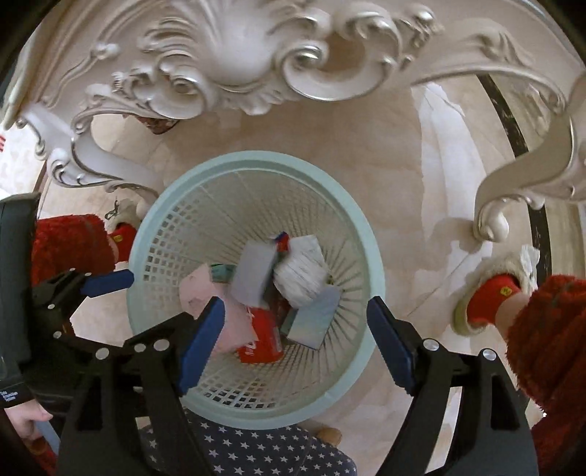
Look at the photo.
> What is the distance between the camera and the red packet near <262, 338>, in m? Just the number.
0.24
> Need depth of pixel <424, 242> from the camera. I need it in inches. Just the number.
14
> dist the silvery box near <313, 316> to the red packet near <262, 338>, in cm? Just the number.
7
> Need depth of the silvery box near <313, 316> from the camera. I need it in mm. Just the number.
235
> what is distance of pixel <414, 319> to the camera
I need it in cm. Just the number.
33
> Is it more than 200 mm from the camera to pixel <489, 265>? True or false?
true
